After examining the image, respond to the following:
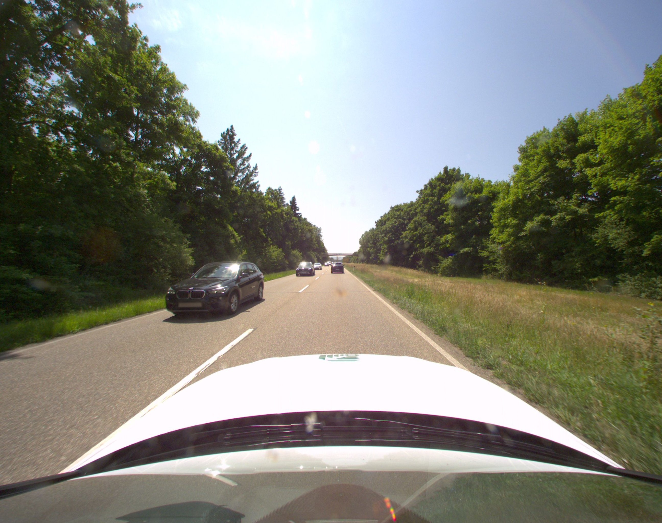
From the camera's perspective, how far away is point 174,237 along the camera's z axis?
48.3 ft

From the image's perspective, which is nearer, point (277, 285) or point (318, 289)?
point (318, 289)

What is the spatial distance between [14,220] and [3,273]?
2318 mm

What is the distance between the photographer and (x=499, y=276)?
83.8 ft

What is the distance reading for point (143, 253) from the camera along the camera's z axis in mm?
14025

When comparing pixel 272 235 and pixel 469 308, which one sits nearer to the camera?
pixel 469 308

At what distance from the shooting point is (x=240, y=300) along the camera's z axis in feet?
26.4

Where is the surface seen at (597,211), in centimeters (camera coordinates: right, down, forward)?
(1811, -328, 1712)

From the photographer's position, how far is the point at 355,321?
6.34 m

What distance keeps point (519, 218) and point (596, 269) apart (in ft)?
22.4

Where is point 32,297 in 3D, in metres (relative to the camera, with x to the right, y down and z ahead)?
(-8.93, 1.10, 7.30)

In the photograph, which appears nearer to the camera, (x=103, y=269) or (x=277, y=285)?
(x=103, y=269)

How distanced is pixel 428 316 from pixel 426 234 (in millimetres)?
32818

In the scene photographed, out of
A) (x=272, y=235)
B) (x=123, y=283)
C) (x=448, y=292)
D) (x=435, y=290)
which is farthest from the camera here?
(x=272, y=235)

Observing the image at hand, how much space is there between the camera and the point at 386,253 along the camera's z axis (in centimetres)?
5703

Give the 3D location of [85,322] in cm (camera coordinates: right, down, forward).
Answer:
(-610, 151, 605)

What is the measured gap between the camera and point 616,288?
14891 millimetres

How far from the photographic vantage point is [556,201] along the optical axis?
63.7 ft

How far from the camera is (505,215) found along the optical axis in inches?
954

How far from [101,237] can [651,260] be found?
1141 inches

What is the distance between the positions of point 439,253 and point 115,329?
123ft

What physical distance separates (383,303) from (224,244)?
19379 millimetres

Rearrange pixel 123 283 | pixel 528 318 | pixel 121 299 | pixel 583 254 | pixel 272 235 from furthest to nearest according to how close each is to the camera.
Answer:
pixel 272 235 > pixel 583 254 > pixel 123 283 > pixel 121 299 > pixel 528 318
